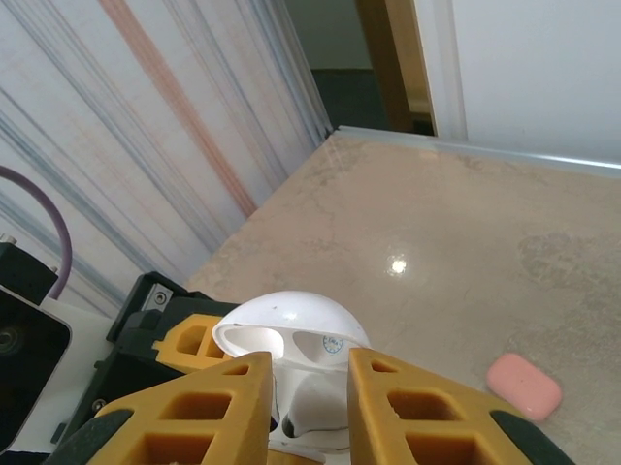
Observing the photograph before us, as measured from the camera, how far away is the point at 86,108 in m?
0.555

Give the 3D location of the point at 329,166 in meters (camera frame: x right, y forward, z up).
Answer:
(0.034, 0.751, 0.129)

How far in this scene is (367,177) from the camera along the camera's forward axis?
2.244 feet

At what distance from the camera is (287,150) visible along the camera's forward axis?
0.837 m

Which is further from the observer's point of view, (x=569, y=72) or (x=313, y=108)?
(x=313, y=108)

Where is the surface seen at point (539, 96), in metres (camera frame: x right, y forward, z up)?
(0.356, 0.587, 0.211)

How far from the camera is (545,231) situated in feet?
1.568

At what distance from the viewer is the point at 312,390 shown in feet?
0.334

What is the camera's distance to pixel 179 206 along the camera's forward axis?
0.698 metres

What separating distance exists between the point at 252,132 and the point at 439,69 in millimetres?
368

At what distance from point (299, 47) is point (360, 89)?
2157mm

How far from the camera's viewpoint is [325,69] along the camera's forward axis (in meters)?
3.172

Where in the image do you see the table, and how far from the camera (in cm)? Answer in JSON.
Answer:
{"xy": [456, 223], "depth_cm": 54.0}

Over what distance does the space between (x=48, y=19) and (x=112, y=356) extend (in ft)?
1.820

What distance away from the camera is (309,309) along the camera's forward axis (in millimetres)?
106

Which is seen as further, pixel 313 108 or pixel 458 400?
pixel 313 108

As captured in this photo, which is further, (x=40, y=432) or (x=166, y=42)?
(x=166, y=42)

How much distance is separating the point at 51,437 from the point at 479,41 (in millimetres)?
685
